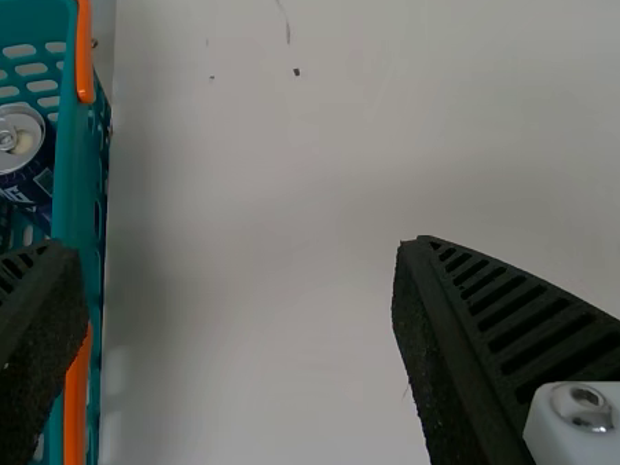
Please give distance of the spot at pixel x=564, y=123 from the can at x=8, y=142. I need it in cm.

35.2 cm

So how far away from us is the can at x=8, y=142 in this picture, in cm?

33.4 cm

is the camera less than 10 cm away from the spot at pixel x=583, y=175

nope

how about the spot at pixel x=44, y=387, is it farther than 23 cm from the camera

nope

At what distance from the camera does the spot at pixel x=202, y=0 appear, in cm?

38.9 cm

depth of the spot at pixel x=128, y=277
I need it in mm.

307 mm

